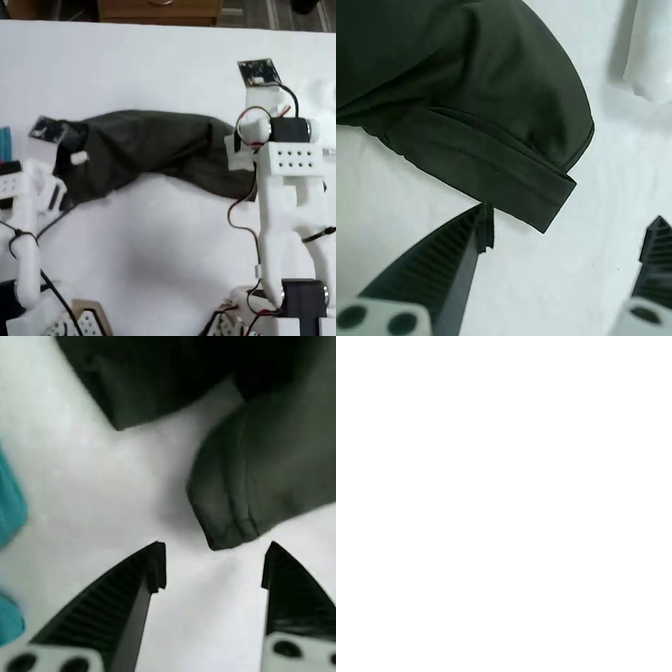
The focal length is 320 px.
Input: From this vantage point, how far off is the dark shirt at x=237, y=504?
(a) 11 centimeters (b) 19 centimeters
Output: a
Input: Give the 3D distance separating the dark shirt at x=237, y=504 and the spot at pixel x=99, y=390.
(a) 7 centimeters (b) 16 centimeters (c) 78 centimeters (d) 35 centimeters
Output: a
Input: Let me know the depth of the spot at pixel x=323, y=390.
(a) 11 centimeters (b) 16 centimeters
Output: a
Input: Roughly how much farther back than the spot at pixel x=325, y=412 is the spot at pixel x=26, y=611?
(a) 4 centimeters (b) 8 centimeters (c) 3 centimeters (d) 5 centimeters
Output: d
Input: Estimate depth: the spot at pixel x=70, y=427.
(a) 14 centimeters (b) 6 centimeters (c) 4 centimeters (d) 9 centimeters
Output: a
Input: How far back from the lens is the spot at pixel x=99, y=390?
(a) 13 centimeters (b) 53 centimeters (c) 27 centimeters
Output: a
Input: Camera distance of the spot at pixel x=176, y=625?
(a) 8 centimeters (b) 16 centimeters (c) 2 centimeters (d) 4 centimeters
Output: b
